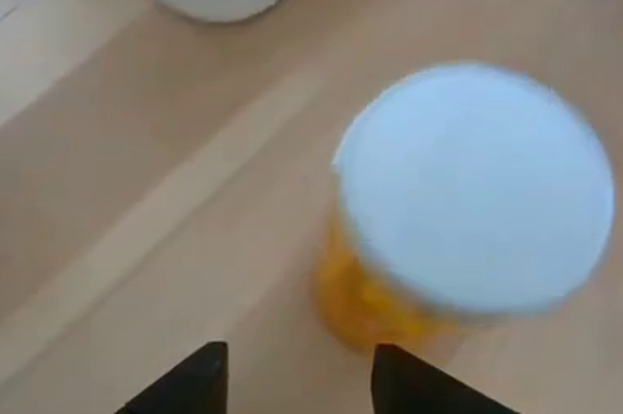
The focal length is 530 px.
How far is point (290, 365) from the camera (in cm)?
14.3
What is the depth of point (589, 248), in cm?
8.7
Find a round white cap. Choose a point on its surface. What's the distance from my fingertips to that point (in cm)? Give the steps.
Where the fingertips would meet: at (302, 372), depth ≈ 11.0 cm
Round white cap: at (466, 201), depth ≈ 8.8 cm
Ahead = object depth − fingertip depth = 8.8 − 11.0 = -2.2 cm
Right of the fingertips ≈ 2.5 cm
Down from the fingertips ≈ -3.2 cm
Straight-line distance = √(ahead² + right² + down²) = √((-2.2)² + 2.5² + (-3.2)²) = 4.6 cm
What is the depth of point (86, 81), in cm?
16.4
